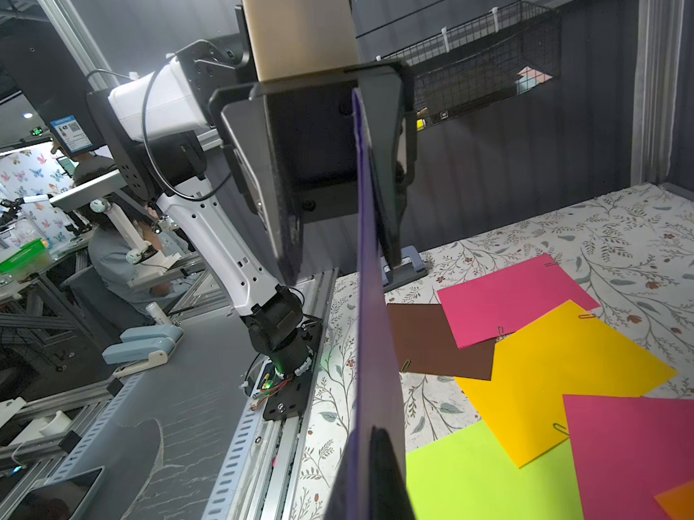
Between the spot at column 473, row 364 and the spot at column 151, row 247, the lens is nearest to the spot at column 473, row 364.
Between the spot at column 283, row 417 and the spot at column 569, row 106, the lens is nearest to the spot at column 283, row 417.
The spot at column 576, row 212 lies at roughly 63.1 centimetres from the camera.
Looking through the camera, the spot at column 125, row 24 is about 65.6 centimetres away.
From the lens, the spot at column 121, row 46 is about 67.4 centimetres away.
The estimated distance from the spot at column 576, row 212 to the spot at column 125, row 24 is 94.6 centimetres.
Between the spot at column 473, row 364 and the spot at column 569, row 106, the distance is 54.0 centimetres.
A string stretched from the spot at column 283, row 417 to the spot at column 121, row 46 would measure 72.0 centimetres.
